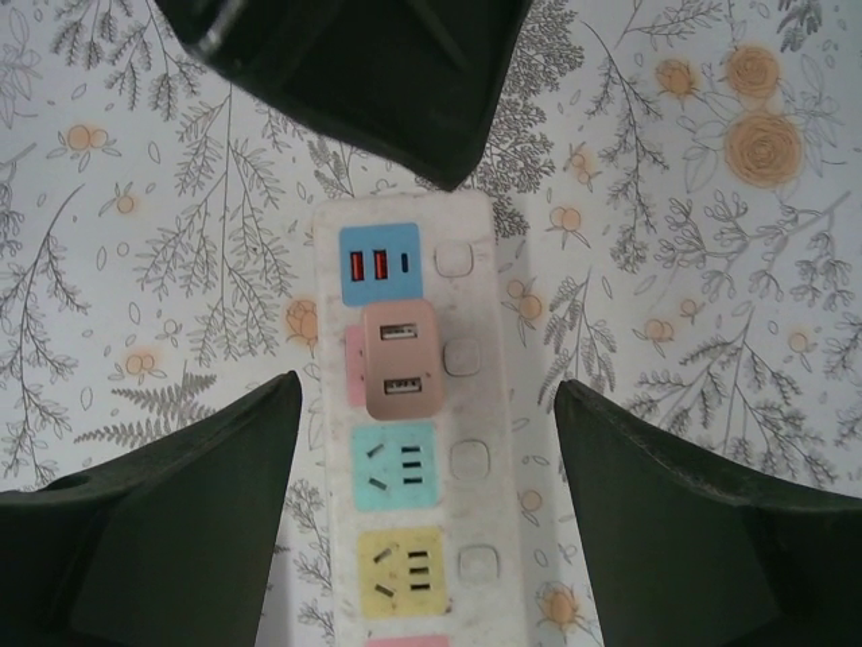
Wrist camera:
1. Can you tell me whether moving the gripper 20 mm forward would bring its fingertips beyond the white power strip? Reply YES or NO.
YES
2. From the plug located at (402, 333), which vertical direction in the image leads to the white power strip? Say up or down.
down
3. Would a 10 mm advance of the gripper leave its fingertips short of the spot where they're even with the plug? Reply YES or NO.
YES
